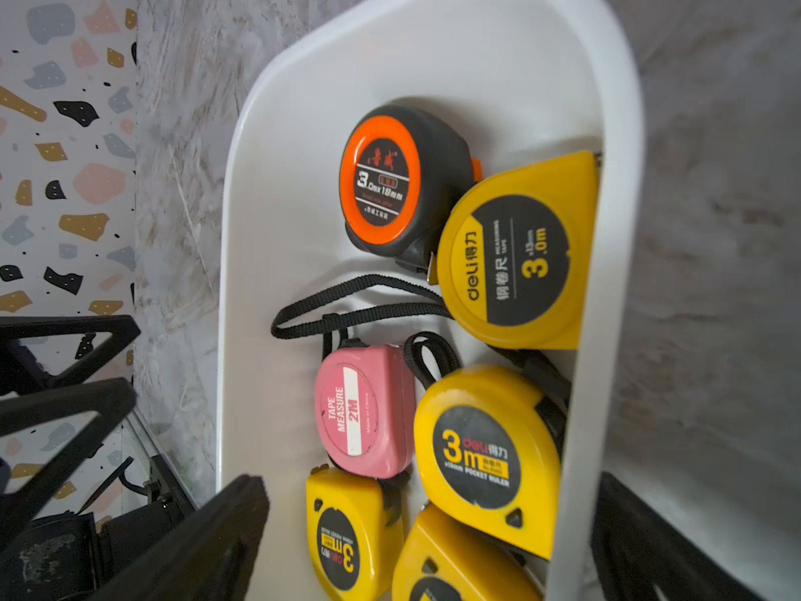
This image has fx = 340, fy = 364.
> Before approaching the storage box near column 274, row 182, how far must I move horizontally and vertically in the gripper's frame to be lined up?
left 0.08 meters, then up 0.06 meters
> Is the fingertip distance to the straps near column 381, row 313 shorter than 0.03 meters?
no
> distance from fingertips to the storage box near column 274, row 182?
0.15 meters
